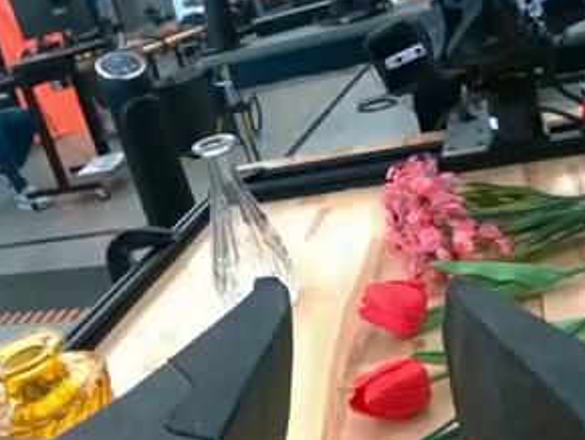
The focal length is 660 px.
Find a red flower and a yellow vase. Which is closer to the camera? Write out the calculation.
Red flower: pixel (392, 307), depth ≈ 44.1 cm
Yellow vase: pixel (51, 390), depth ≈ 34.0 cm
Depths: 34.0 < 44.1
Answer: yellow vase
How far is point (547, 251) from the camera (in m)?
0.507
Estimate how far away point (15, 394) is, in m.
0.333
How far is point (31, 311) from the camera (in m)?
2.817
